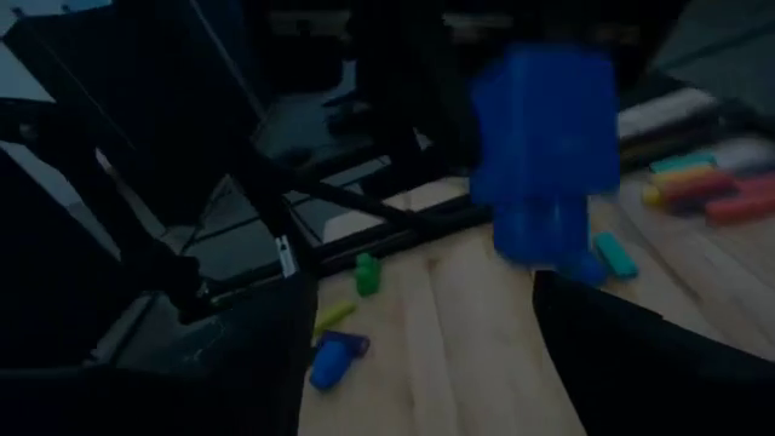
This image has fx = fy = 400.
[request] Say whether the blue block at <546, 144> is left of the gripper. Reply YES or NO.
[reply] NO
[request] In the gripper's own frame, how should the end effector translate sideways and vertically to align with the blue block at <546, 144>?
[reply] right: 30 mm / up: 38 mm
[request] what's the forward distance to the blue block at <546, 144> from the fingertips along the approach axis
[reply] ~7 mm
